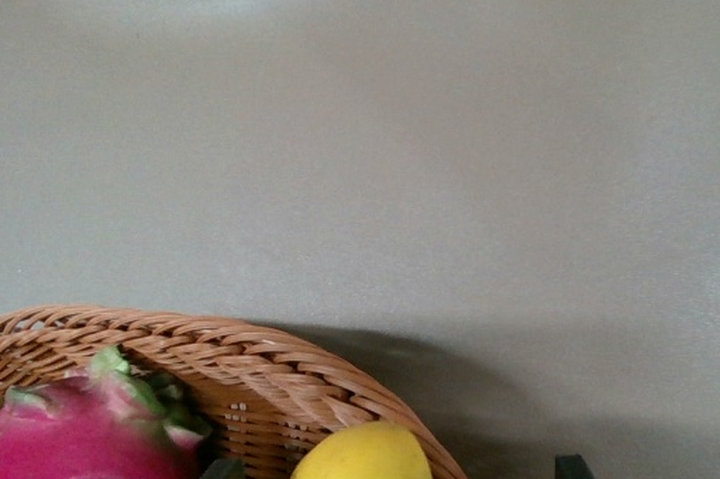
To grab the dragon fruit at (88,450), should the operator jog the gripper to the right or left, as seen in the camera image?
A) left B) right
A) left
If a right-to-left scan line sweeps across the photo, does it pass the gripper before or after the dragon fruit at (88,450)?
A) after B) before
B) before
